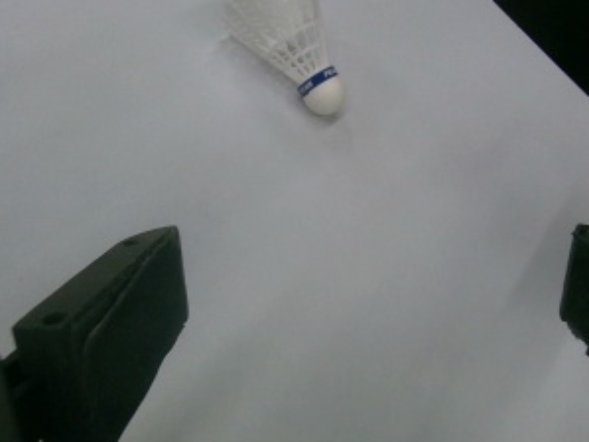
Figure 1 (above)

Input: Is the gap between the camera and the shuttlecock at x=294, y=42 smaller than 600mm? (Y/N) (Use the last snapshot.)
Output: Y
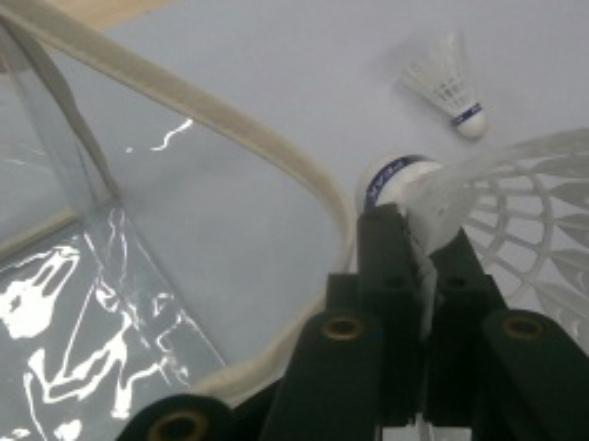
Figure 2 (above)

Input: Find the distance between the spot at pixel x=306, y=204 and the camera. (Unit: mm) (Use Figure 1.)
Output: Around 238mm.
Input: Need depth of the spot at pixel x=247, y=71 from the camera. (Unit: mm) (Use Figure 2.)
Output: Somewhere near 405mm.
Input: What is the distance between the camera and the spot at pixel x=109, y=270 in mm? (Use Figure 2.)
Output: 336mm or so.
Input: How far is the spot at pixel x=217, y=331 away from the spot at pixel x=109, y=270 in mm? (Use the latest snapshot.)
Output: ~78mm
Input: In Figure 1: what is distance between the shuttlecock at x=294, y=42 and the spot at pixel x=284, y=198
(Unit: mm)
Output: Somewhere around 89mm.
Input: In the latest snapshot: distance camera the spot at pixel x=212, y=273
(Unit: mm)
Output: Roughly 344mm.
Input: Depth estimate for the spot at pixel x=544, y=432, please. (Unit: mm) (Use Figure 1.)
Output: 224mm from the camera.
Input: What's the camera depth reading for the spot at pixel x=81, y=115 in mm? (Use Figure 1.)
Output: About 221mm.
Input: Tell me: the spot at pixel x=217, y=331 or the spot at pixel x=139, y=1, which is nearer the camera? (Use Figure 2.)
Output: The closer one is the spot at pixel x=217, y=331.
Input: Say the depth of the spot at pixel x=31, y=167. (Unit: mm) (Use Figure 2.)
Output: The camera is 353mm from the spot at pixel x=31, y=167.
